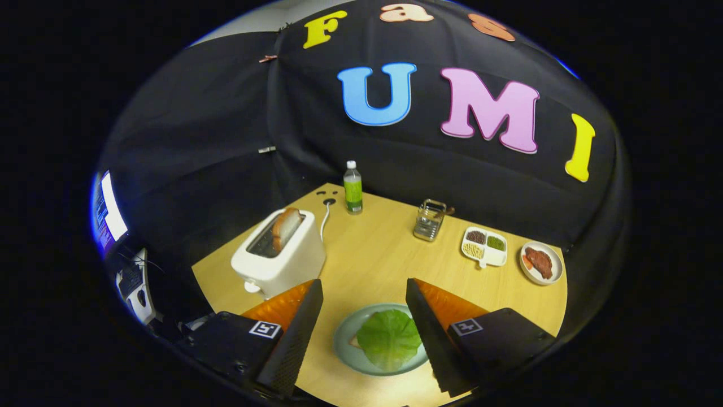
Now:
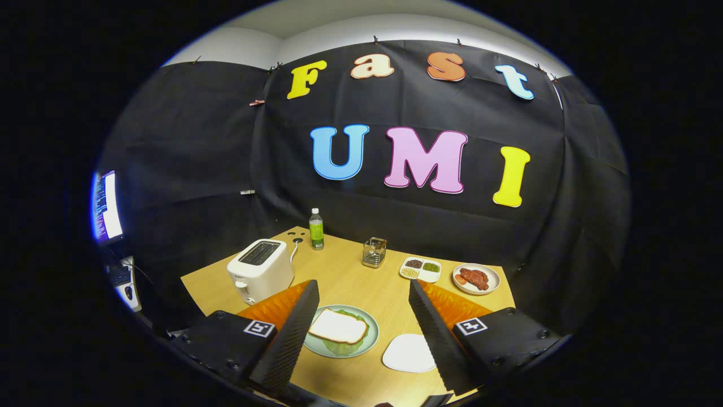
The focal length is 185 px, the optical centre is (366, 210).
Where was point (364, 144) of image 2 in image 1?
[412, 84]
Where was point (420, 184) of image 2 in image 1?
[488, 136]
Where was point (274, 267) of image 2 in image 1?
[297, 254]
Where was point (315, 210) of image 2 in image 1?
[351, 163]
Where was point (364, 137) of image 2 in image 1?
[411, 76]
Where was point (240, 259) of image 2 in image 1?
[250, 246]
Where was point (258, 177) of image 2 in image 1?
[278, 132]
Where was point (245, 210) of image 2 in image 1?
[266, 170]
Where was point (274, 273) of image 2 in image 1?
[297, 260]
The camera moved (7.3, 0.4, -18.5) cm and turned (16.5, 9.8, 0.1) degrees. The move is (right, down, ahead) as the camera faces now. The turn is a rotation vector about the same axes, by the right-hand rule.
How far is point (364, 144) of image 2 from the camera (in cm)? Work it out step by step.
Same point in image 1: (412, 84)
Lens distortion: too large to triangulate
Depth ≈ 80.7 cm
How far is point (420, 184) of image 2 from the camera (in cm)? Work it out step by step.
Same point in image 1: (488, 136)
Lens distortion: too large to triangulate
Depth ≈ 76.9 cm
